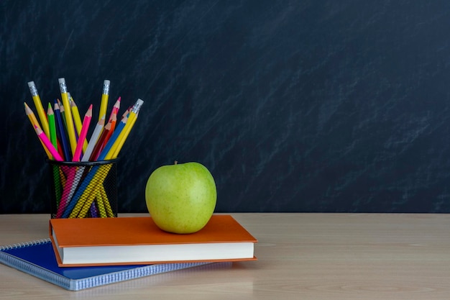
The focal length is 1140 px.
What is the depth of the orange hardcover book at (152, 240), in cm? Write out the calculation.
Edges: (53, 243), (254, 236)
Real span across the view ≈ 21.0 cm
Apparent span = √((254 - 53)² + (243 - 236)²) = 201 px
Depth = focal length · real span / apparent span = 1140 · 21.0 / 201 = 119.1 cm
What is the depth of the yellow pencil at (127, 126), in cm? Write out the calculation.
Edges: (142, 100), (109, 159)
Real span across the view ≈ 8.0 cm
Apparent span = √((142 - 109)² + (159 - 100)²) = 68 px
Depth = focal length · real span / apparent span = 1140 · 8.0 / 68 = 134.1 cm
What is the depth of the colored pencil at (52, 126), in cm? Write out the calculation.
Edges: (50, 102), (54, 147)
Real span across the view ≈ 5.4 cm
Apparent span = √((54 - 50)² + (147 - 102)²) = 45 px
Depth = focal length · real span / apparent span = 1140 · 5.4 / 45 = 136.8 cm
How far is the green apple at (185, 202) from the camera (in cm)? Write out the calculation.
Edges: (145, 198), (217, 198)
Real span across the view ≈ 7.8 cm
Apparent span = 217 - 145 = 72 px
Depth = focal length · real span / apparent span = 1140 · 7.8 / 72 = 123.5 cm
